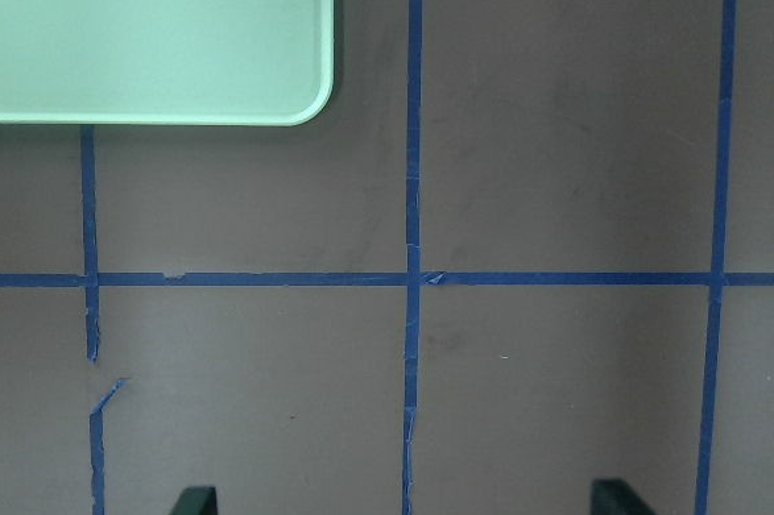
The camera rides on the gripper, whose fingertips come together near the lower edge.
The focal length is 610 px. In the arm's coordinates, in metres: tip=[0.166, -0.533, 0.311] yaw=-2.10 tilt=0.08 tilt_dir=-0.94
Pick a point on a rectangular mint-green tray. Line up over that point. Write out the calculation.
Rectangular mint-green tray: pixel (78, 41)
Where the gripper would land: (361, 341)
Gap right in the picture: about -0.198 m
Gap up in the picture: about 0.221 m
Picture right, in the arm's axes = (cos(yaw), sin(yaw)) = (cos(-2.10), sin(-2.10)) = (-0.505, -0.863)
Picture up, in the arm's axes = (-sin(yaw), cos(yaw)) = (0.863, -0.505)
Move = gap right * picture right + gap up * picture up = -0.198 * (-0.505, -0.863) + 0.221 * (0.863, -0.505) = (0.291, 0.059) m
Goal = tip + move = (0.166, -0.533) + (0.291, 0.059) = (0.457, -0.474) m
Distance to move = sqrt(0.291^2 + 0.059^2) = 0.297 m
Lined up before moving (within 0.02 m)? 0.297 >= 0.02, so no
